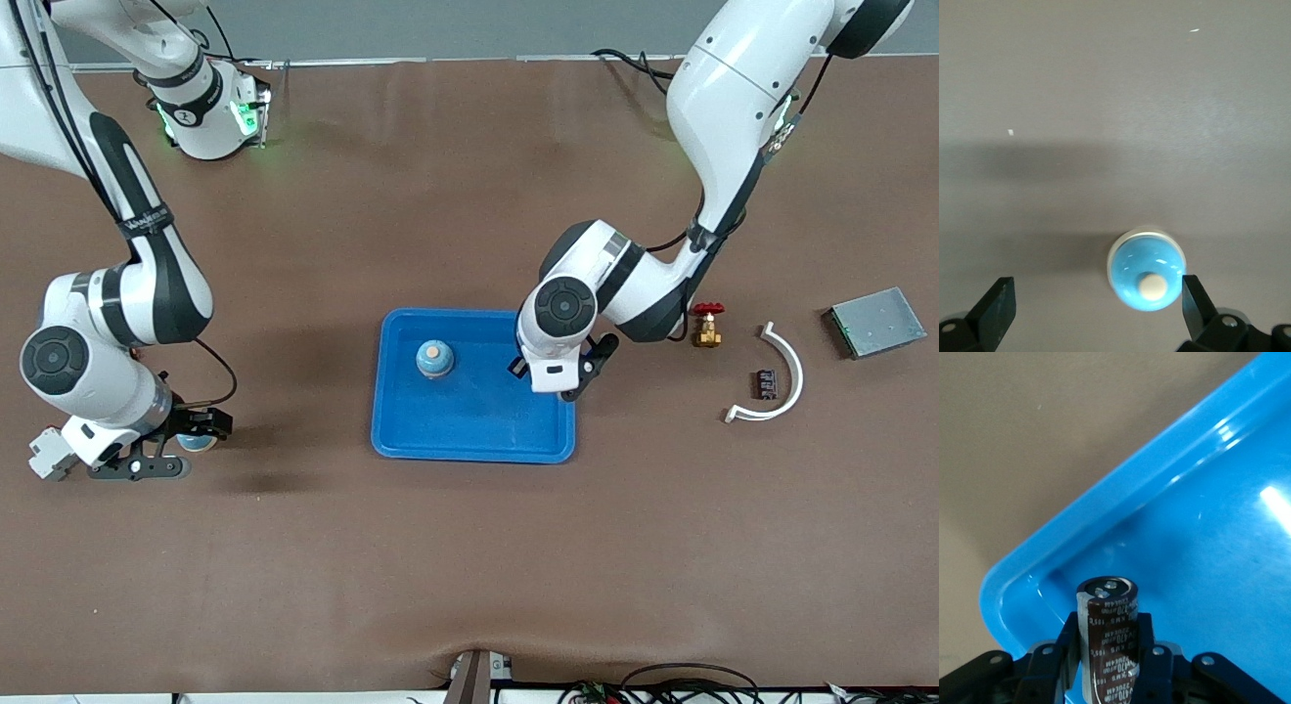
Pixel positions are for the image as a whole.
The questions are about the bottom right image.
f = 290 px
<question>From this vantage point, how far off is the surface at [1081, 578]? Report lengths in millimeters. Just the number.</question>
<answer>179</answer>
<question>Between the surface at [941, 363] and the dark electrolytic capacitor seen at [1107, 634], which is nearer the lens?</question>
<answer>dark electrolytic capacitor seen at [1107, 634]</answer>
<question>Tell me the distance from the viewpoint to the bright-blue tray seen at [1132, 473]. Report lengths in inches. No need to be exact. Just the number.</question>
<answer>5</answer>
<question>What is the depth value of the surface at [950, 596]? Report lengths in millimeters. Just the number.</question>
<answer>212</answer>
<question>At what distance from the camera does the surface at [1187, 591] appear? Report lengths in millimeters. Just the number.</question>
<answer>167</answer>
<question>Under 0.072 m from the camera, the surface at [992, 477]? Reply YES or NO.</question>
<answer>NO.</answer>
